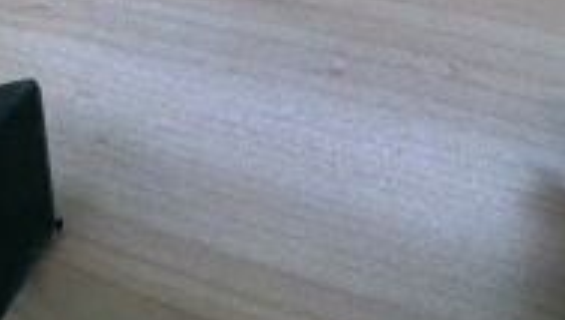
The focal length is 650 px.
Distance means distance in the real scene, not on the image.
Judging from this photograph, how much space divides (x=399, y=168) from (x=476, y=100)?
19 millimetres

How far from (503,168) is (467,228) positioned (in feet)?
0.04

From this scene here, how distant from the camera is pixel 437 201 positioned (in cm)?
10.6

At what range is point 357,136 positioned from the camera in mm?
109

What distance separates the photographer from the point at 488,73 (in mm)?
114

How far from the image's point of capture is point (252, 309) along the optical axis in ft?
0.32

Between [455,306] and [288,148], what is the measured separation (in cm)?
3.5

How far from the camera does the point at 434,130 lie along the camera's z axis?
110 mm

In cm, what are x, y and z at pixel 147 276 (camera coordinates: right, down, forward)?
(-2.0, 1.7, 9.9)

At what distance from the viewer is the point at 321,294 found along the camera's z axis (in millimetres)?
100

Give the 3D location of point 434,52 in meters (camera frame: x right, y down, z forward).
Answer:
(0.027, -0.019, 0.115)

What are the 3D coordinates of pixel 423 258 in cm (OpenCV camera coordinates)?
(2.2, 1.5, 10.2)

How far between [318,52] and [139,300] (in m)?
0.05

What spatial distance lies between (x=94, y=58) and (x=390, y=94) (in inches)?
2.04

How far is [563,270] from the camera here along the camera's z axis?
4.04 inches

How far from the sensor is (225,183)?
0.345ft

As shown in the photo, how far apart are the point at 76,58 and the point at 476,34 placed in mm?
72

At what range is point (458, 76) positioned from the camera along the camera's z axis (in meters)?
0.11
